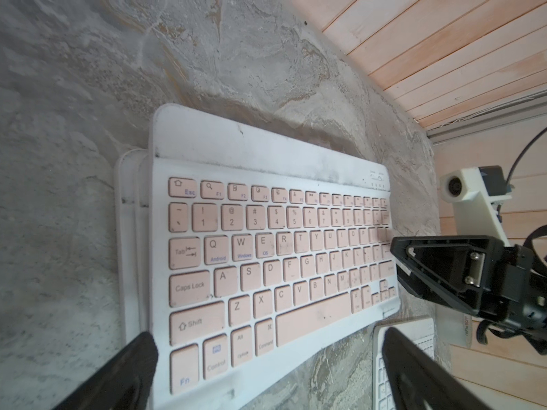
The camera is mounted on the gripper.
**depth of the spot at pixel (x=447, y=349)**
That's 50.3 centimetres.

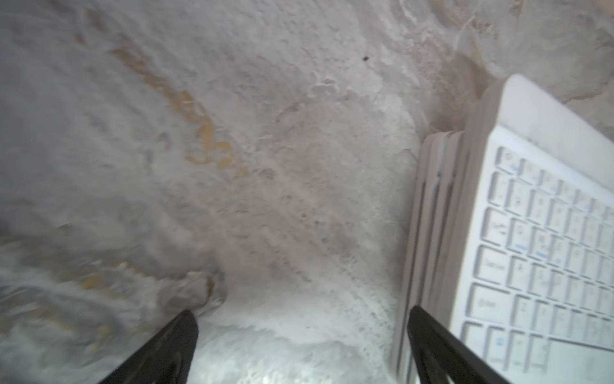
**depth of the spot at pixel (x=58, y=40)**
That's 8.4 centimetres.

